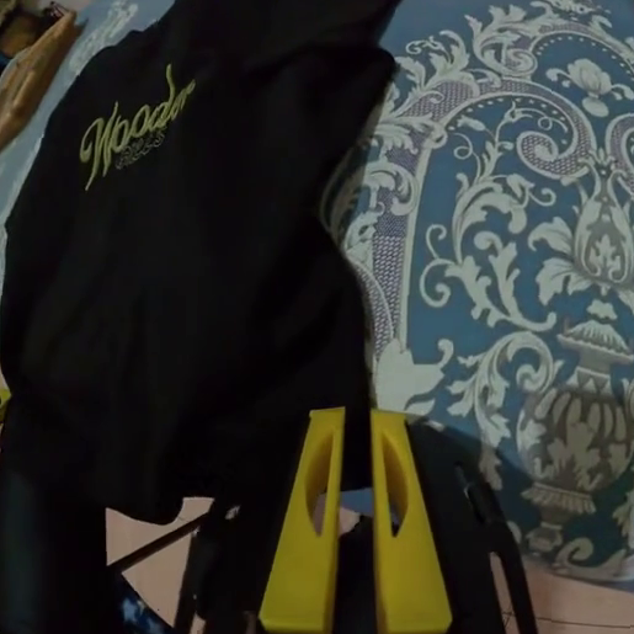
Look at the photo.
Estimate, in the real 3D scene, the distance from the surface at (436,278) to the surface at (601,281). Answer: about 0.103 meters
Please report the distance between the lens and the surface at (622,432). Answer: about 0.142 meters
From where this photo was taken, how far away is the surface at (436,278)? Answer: about 0.207 meters
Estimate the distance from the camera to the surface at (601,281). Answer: about 0.167 meters
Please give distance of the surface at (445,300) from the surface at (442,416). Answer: about 0.070 meters
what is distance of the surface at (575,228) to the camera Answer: about 0.180 meters
